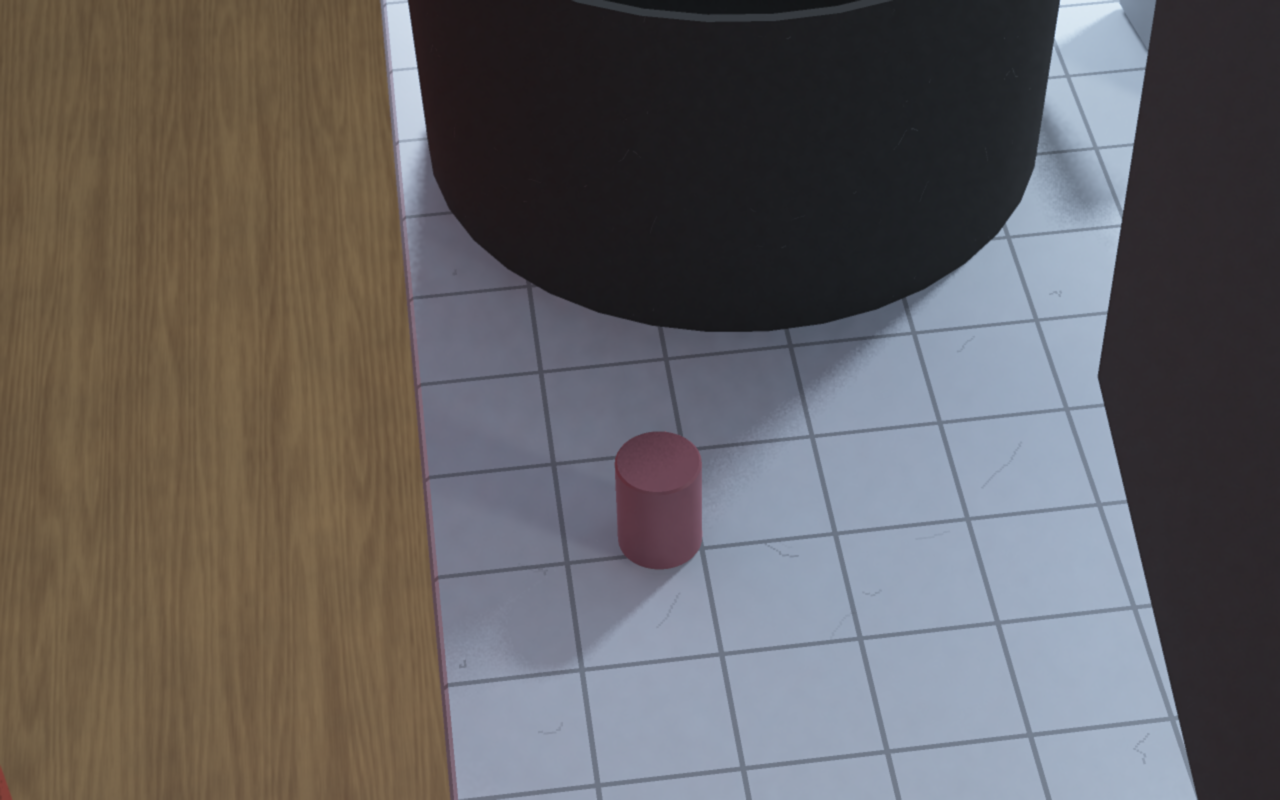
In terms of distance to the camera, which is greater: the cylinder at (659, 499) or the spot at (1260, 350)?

cylinder at (659, 499)

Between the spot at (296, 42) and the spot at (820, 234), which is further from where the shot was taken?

spot at (296, 42)

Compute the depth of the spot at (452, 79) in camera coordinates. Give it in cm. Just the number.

71.4

